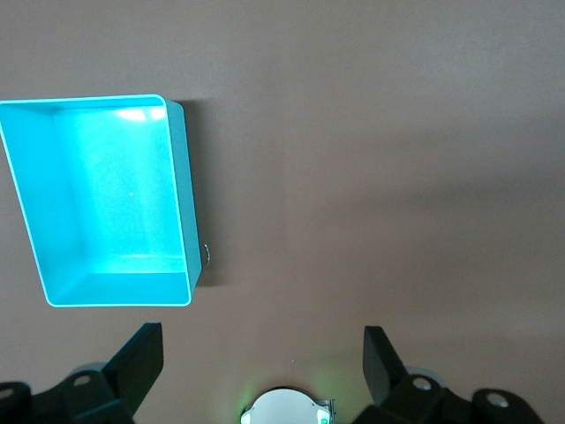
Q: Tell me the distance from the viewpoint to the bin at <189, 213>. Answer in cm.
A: 57.7 cm.
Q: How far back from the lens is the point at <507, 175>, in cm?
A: 57.4 cm.
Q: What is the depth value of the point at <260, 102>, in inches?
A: 21.7 in.
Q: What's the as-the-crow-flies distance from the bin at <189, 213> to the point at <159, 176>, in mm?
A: 86 mm.
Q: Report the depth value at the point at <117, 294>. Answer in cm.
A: 57.2 cm.
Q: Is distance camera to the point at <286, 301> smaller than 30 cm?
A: No.
